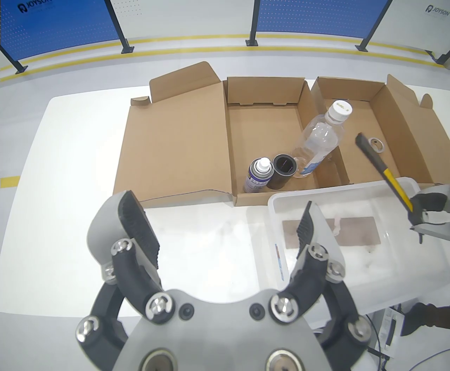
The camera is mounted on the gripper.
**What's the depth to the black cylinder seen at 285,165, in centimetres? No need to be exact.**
34 centimetres

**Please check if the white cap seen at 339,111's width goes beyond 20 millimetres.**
Yes

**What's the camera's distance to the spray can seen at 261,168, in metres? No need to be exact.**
0.29 metres

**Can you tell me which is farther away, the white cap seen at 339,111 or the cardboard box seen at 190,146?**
The cardboard box

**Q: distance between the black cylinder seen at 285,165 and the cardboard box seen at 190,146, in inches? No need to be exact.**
8 inches

